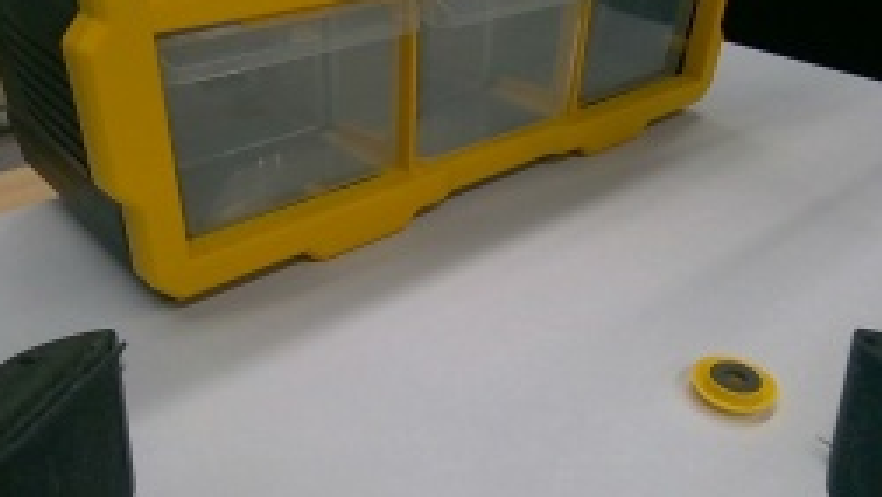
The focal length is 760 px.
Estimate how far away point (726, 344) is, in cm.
29.6
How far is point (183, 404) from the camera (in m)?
0.264
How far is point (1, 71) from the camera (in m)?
0.348
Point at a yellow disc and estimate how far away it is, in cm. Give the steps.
Location: (733, 383)
Endpoints: (694, 386), (775, 386)
Apparent size = 775 - 694 = 81 px
Actual size: about 2.8 cm
Distance = focal length * actual size / apparent size = 760 * 2.8 / 81 = 26.3 cm
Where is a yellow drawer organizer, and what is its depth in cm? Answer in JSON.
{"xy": [288, 61], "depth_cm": 30.0}
